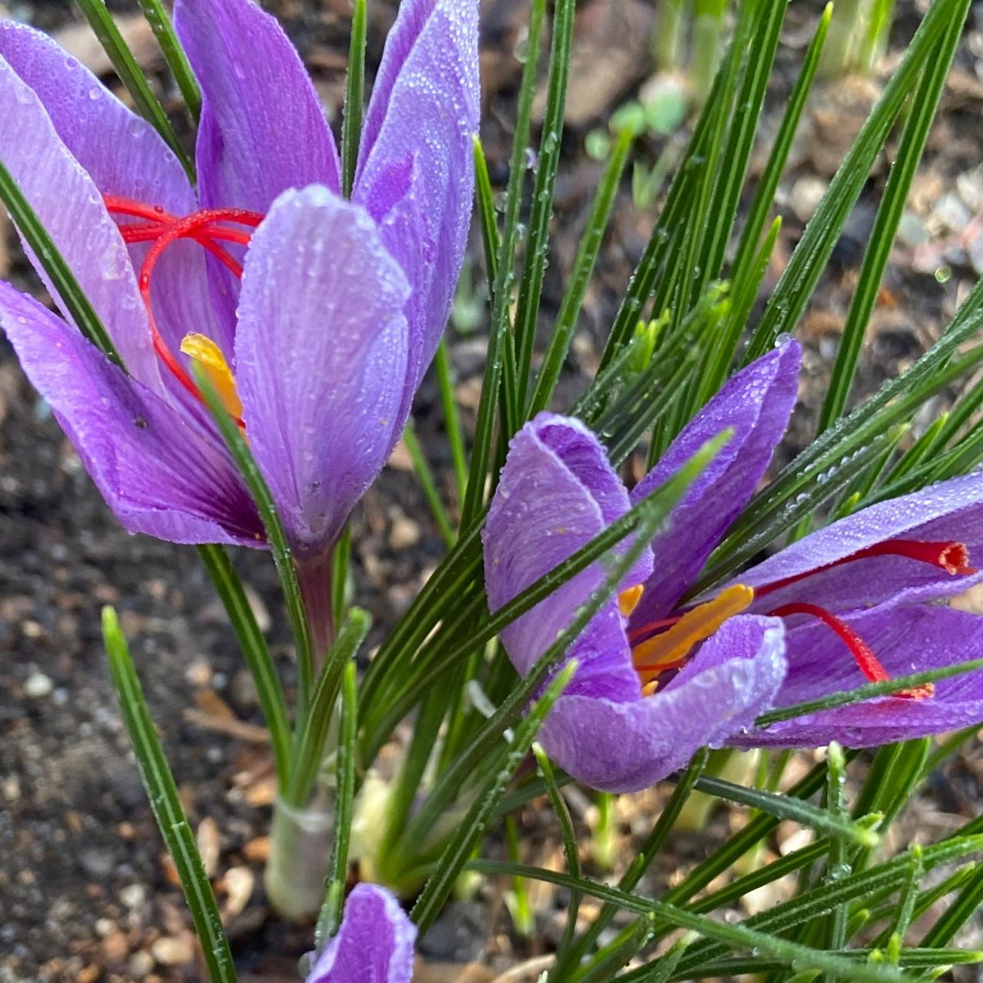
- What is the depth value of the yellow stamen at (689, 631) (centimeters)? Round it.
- about 19 cm
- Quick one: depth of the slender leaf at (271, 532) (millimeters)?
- about 164 mm
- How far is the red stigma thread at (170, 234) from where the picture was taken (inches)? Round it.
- about 7 in
